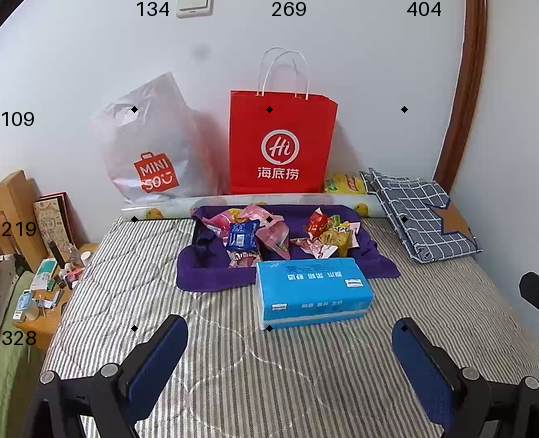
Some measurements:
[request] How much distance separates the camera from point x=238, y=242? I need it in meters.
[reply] 0.417 meters.
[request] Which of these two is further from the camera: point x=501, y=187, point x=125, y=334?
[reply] Point x=501, y=187.
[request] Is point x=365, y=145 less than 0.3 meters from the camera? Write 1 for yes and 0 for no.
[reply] 0
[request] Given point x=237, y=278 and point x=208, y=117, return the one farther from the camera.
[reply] Point x=208, y=117.
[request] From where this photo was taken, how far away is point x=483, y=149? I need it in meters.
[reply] 0.542 meters.
